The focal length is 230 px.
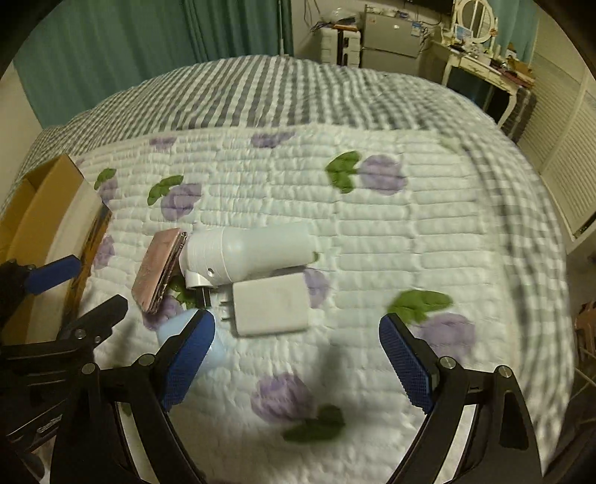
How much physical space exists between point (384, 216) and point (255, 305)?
0.121m

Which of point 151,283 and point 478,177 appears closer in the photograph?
point 151,283

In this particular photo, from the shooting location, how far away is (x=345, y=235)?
0.589 ft

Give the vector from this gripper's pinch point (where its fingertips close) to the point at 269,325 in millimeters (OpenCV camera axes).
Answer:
(-20, 15, 22)

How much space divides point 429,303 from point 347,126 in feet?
0.640

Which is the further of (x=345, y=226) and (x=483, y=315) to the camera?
(x=345, y=226)

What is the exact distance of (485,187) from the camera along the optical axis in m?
0.153

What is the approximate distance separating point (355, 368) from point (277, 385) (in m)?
0.055

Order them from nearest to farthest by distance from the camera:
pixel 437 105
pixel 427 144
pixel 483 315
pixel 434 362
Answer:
1. pixel 434 362
2. pixel 483 315
3. pixel 427 144
4. pixel 437 105

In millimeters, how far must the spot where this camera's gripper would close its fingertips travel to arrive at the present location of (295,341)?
40

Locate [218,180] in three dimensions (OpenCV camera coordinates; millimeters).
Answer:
(-78, -69, 209)

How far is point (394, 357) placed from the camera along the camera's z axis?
92mm

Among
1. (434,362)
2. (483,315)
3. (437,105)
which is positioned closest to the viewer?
(434,362)

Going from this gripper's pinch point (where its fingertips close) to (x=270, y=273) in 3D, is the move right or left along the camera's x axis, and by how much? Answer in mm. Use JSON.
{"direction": "left", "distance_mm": 21}

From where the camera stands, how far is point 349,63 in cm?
116.1

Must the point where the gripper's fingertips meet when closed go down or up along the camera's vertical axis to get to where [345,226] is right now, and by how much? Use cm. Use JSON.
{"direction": "up", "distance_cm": 5.6}

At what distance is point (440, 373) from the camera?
0.063 metres

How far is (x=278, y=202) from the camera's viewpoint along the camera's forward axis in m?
0.195

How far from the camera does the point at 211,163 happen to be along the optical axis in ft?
0.706

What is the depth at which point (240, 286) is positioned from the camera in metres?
0.158

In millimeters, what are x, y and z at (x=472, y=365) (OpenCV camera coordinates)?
(111, 72, 100)

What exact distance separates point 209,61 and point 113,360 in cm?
53.7

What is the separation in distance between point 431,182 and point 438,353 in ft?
0.468

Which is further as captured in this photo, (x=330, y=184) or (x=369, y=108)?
(x=369, y=108)

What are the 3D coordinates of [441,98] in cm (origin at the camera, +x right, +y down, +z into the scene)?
(24.1, -25.4, 26.4)

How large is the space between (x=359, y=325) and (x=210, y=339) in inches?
3.84

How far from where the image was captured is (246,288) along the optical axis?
6.18 inches
